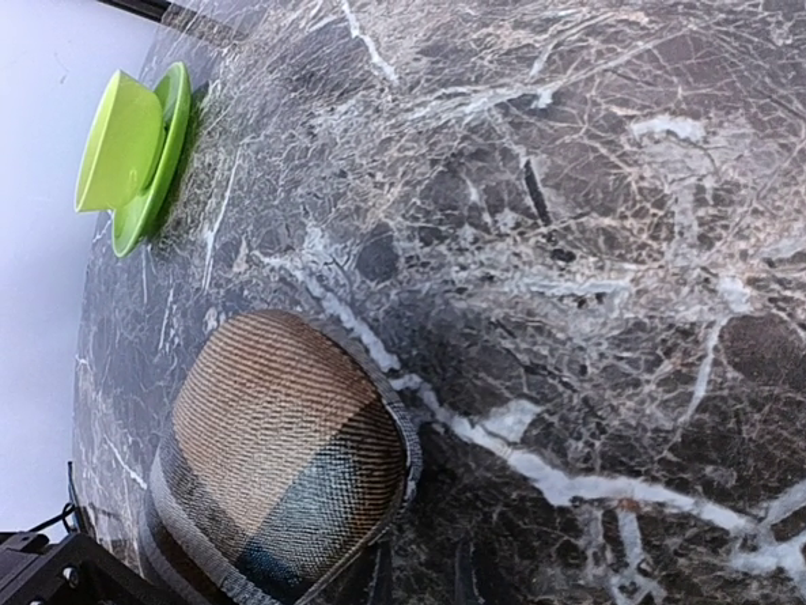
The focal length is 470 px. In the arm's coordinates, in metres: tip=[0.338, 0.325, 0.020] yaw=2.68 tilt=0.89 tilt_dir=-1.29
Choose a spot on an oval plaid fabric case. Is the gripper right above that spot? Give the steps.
Oval plaid fabric case: pixel (286, 468)
Going straight down, the gripper lands at: (450, 553)
Gap right in the image ≈ -0.014 m
Gap up in the image ≈ 0.023 m
Image right, in the arm's axes = (cos(yaw), sin(yaw)) = (cos(2.68), sin(2.68)) = (-0.895, 0.445)
Image up, in the arm's axes = (-sin(yaw), cos(yaw)) = (-0.445, -0.895)
Move = gap right * image right + gap up * image up = -0.014 * (-0.895, 0.445) + 0.023 * (-0.445, -0.895) = (0.002, -0.027) m
Target = tip + move = (0.338, 0.325) + (0.002, -0.027) = (0.340, 0.298) m
Distance to move = sqrt(0.002^2 + (-0.027)^2) = 0.027 m
Lined up (within 0.02 m)? 0.027 >= 0.02, so no
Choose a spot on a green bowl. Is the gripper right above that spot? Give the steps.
Green bowl: pixel (125, 142)
Going straight down, the gripper lands at: (450, 553)
Gap right in the image ≈ -0.234 m
Gap up in the image ≈ 0.202 m
Image right, in the arm's axes = (cos(yaw), sin(yaw)) = (cos(2.68), sin(2.68)) = (-0.895, 0.445)
Image up, in the arm's axes = (-sin(yaw), cos(yaw)) = (-0.445, -0.895)
Move = gap right * image right + gap up * image up = -0.234 * (-0.895, 0.445) + 0.202 * (-0.445, -0.895) = (0.120, -0.285) m
Target = tip + move = (0.338, 0.325) + (0.120, -0.285) = (0.458, 0.040) m
Distance to move = sqrt(0.120^2 + (-0.285)^2) = 0.309 m
Lined up (within 0.02 m)? 0.309 >= 0.02, so no
